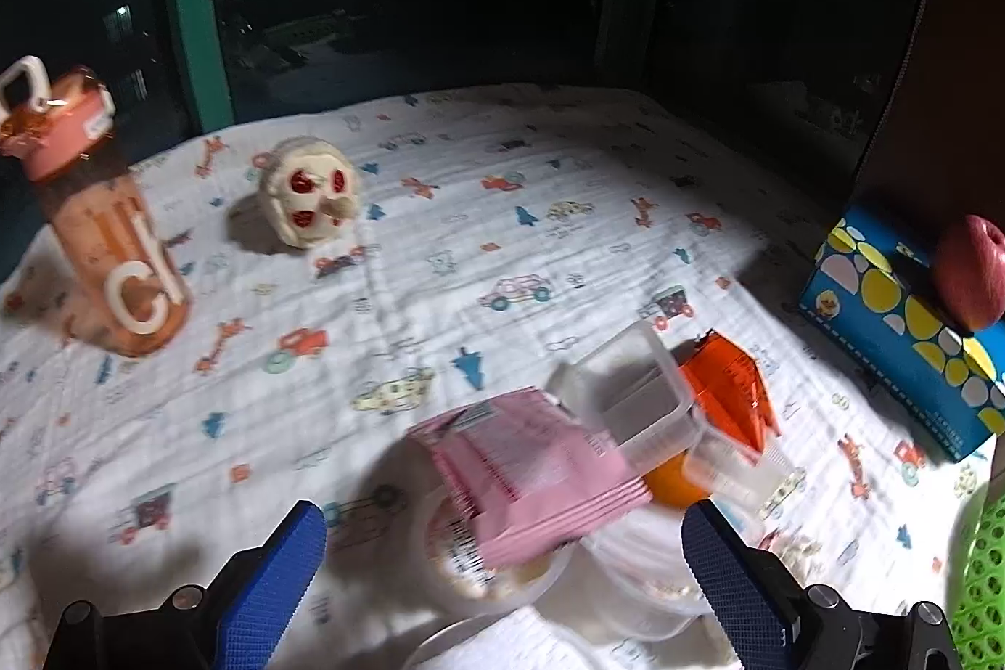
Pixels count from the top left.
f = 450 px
Q: From this photo, how wide is the pink packet @ (x=527, y=474) (m)? Number only.
A: 0.055
Q: how far between the cloth @ (x=276, y=431) and the pink packet @ (x=527, y=474)
Answer in m. Number only.
A: 0.163
Q: Next: the pink packet @ (x=527, y=474) or the cloth @ (x=276, y=431), which is closer to the camera?
A: pink packet
